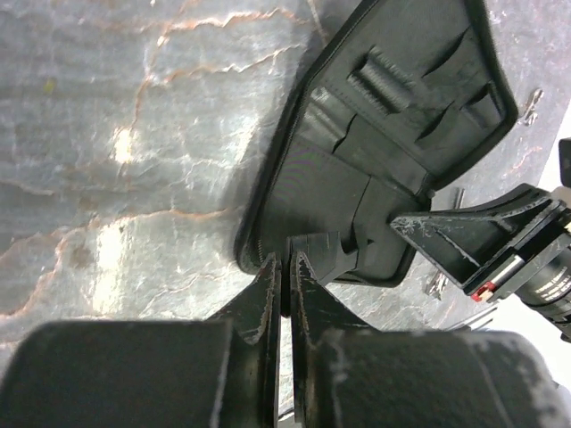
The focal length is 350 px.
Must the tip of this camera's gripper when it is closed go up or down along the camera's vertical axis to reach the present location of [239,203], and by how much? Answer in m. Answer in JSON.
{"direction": "up", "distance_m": 0.025}

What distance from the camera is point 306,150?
0.218 meters

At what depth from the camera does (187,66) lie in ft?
0.520

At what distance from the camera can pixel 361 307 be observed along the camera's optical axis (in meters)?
0.345

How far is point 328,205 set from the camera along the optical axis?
0.813ft

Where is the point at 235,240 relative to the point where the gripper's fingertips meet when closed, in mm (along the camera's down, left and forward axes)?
(-4, 31, 60)

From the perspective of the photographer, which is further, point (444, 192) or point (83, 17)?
point (444, 192)

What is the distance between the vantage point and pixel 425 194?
1.116 ft

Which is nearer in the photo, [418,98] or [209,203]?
[209,203]

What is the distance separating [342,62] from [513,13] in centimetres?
30.9

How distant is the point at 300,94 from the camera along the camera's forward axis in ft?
0.653

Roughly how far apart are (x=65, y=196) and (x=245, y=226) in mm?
94

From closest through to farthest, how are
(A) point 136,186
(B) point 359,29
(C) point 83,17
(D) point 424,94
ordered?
(C) point 83,17, (A) point 136,186, (B) point 359,29, (D) point 424,94

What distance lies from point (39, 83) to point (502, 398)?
0.516 ft

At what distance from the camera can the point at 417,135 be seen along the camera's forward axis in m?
0.278

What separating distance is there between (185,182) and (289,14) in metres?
0.105

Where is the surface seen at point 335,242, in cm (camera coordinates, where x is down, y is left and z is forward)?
(2.0, -3.2, 25.6)

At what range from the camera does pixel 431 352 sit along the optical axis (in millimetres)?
32

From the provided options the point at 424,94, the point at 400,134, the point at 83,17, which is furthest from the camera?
the point at 400,134

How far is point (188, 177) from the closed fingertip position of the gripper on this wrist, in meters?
0.068

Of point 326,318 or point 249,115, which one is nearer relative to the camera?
point 326,318

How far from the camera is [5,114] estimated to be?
121 millimetres

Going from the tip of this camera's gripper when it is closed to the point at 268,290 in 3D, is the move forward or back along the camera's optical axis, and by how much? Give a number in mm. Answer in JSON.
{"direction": "back", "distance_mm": 50}

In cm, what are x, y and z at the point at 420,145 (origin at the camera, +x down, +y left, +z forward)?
(-5.8, -10.8, 28.8)

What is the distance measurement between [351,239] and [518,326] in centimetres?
71.3

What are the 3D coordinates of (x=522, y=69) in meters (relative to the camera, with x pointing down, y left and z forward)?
(-0.188, -0.300, 0.448)

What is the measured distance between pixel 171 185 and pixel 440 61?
188mm
